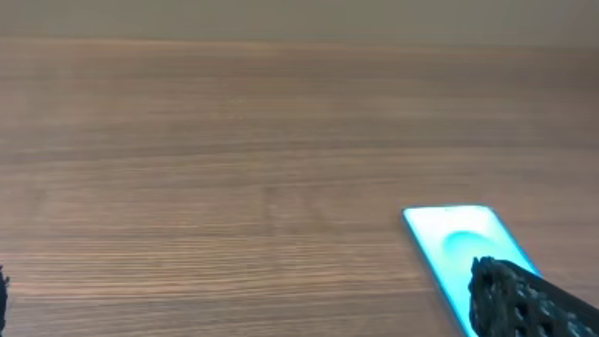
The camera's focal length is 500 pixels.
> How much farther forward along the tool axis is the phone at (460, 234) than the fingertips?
Looks like 20.5 centimeters.
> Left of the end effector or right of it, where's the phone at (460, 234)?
Right, no doubt.
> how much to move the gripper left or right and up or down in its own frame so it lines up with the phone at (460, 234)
The gripper should go 15.0 centimeters to the right and 16.4 centimeters down.
